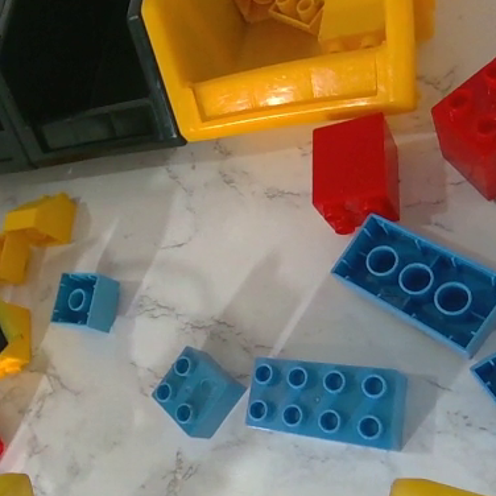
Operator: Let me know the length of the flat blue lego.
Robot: 2.6 in
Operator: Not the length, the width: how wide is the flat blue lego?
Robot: 1.2 in
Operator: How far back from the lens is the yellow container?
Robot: 9.5 in
